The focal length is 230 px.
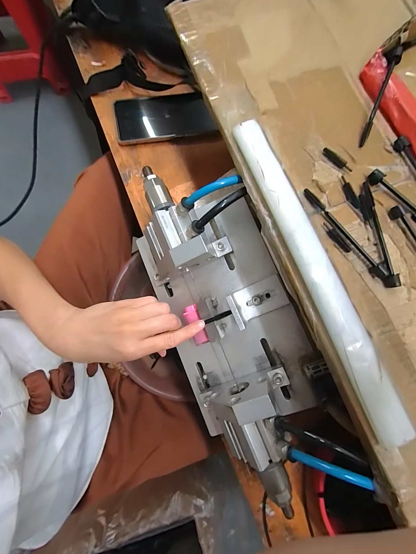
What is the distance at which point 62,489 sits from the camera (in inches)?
12.69

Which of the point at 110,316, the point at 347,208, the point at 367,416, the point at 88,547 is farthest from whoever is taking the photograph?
the point at 88,547

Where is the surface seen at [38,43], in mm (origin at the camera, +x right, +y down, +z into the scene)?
(-755, -1044, 1040)

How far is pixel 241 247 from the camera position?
0.975ft

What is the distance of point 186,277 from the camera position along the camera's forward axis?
30.8 cm

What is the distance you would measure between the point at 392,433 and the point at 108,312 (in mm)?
266

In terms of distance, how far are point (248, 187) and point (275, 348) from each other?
0.615 ft

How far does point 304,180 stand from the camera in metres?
0.222

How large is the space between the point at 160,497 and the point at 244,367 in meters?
0.501

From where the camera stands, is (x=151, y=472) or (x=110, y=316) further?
(x=151, y=472)

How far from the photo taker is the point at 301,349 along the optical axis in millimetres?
276

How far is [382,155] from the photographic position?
230 mm

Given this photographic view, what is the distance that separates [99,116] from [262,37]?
0.266 metres

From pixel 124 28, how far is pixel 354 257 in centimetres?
49.6

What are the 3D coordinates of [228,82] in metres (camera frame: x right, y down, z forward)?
(0.021, -0.200, 0.240)

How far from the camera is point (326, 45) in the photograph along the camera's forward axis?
253 mm

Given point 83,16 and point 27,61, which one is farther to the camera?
point 27,61

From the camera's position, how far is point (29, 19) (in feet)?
3.158

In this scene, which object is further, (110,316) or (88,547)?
(88,547)

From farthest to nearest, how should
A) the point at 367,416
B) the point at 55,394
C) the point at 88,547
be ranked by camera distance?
the point at 88,547 → the point at 55,394 → the point at 367,416

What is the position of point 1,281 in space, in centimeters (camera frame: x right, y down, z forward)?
(-24.4, 0.4, 27.5)

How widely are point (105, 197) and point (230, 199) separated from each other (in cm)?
29.8

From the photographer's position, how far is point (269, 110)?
0.237 metres
